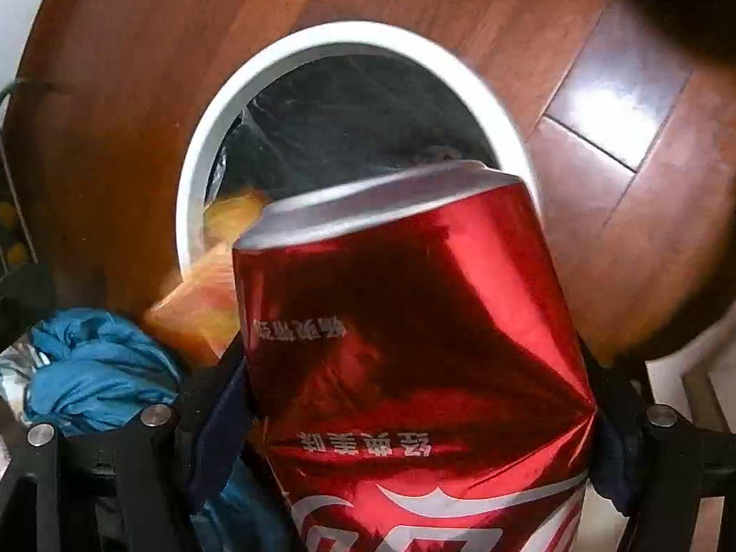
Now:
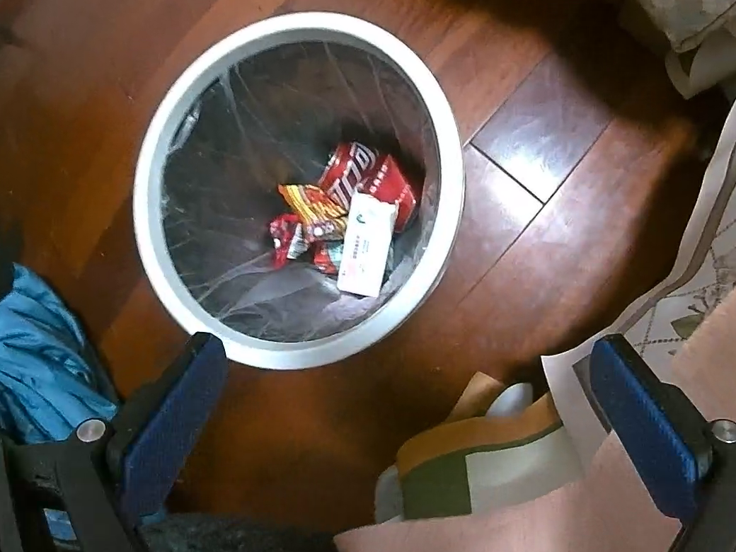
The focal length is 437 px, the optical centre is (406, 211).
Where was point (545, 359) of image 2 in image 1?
[651, 367]
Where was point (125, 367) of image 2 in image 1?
hidden
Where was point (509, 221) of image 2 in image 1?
[600, 197]
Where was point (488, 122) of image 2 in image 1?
[561, 88]
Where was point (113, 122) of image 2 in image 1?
[167, 152]
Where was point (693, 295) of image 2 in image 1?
out of view
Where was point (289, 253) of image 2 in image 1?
hidden
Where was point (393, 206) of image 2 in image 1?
hidden
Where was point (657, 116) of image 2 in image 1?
out of view
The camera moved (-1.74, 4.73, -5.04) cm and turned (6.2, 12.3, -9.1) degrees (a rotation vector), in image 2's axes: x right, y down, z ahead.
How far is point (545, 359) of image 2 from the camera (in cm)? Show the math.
In image 1: (651, 367)
Lens distortion: too large to triangulate
Depth ≈ 34.9 cm
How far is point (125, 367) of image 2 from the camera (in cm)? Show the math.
In image 1: hidden, so can't triangulate
Depth ≈ 56.7 cm
